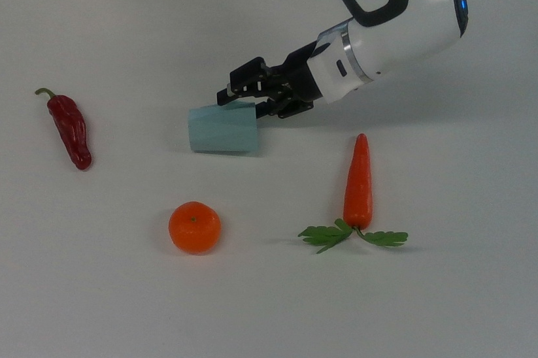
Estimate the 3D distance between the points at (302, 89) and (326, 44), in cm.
8.0
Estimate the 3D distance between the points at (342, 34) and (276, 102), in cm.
16.7
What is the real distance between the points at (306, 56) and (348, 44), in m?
0.07
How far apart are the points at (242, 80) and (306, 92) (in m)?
0.09
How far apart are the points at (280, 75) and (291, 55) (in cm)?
3.1
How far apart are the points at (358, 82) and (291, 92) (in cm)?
12.0
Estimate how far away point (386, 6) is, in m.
0.69
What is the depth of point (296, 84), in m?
0.80
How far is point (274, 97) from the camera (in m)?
0.86
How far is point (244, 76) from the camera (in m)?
0.81
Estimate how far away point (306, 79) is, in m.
0.79
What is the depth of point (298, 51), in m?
0.81
